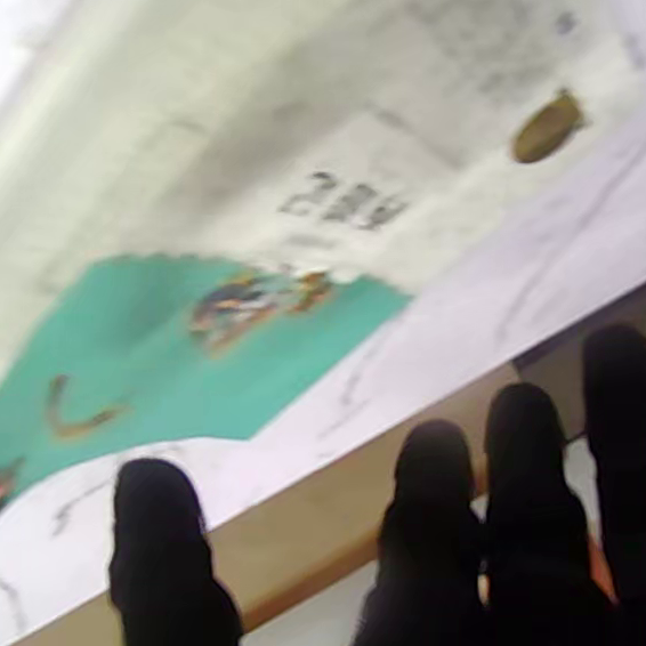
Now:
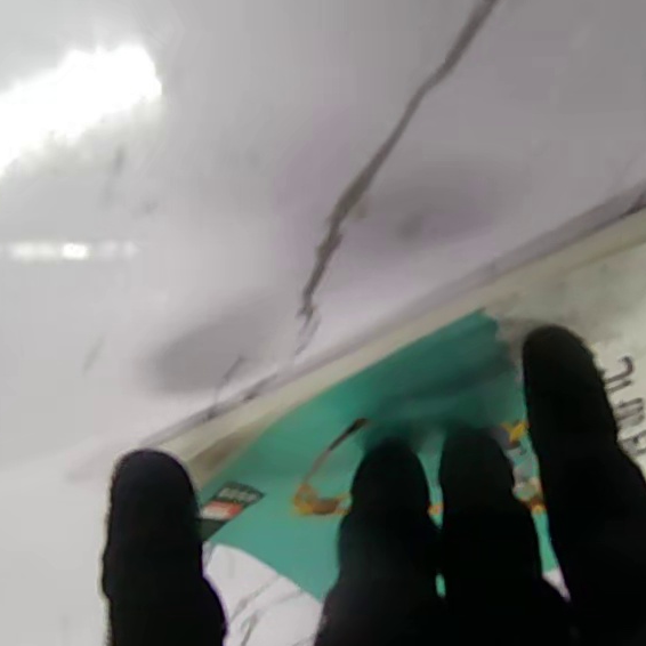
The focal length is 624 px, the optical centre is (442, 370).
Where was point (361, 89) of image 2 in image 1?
out of view
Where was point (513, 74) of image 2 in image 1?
out of view
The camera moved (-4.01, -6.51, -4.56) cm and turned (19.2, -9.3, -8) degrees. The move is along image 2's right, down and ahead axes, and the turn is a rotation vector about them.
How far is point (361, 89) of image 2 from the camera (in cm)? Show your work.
In image 1: out of view, so can't triangulate
Depth ≈ 10.8 cm
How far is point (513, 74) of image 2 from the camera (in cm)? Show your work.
In image 1: out of view, so can't triangulate
Depth ≈ 11.5 cm
